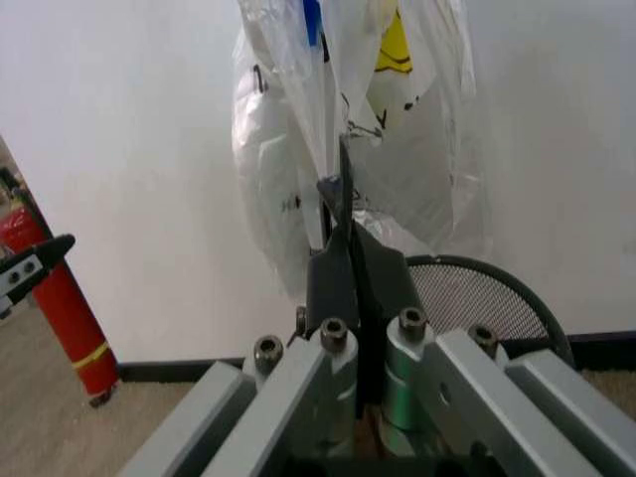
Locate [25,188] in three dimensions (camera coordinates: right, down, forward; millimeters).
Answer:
(-701, -98, 773)

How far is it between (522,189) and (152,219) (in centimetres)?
65.3

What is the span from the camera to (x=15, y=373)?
1.181 m

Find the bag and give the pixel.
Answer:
(328, 88)

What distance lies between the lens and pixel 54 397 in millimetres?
961

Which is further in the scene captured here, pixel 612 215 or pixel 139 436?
pixel 139 436

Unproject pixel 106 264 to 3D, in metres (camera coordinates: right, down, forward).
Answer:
(-0.491, 0.040, 0.756)

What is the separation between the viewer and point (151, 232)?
2.201ft

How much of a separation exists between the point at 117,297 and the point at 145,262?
0.151 m

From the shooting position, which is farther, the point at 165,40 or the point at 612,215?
the point at 165,40

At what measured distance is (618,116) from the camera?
0.376 metres

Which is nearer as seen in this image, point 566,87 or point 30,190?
point 566,87

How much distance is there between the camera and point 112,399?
2.793ft

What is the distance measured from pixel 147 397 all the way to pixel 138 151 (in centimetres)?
48.0

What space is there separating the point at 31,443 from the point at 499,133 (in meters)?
1.166

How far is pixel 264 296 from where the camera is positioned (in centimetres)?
63.5

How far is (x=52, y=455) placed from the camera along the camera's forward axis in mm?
764

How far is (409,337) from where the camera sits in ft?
0.288
